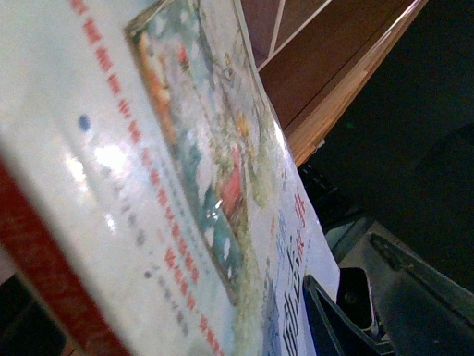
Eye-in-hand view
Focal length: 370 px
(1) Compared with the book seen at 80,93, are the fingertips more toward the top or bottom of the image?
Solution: The fingertips are closer to the bottom edge than the book seen at 80,93.
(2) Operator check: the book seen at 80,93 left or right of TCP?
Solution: With respect to the fingers, the book seen at 80,93 is located on the left.
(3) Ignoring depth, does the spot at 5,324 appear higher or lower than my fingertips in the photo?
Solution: In the photo, the spot at 5,324 appears lower than the fingertips.
